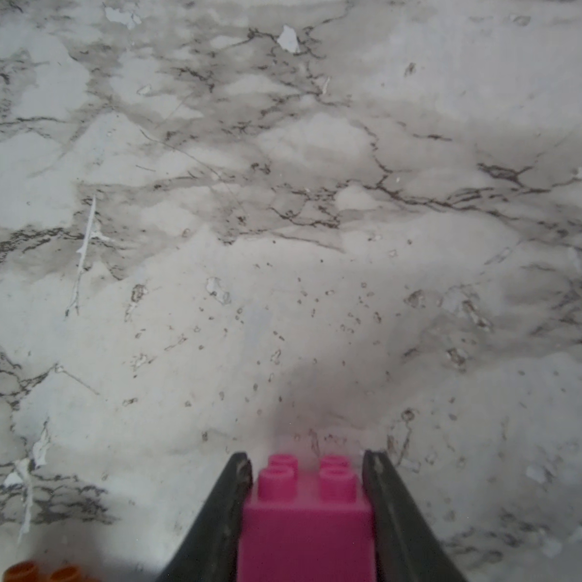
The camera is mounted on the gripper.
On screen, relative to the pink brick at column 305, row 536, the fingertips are higher.
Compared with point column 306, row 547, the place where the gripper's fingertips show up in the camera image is higher.
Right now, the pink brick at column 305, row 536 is 17 mm from the gripper tips.
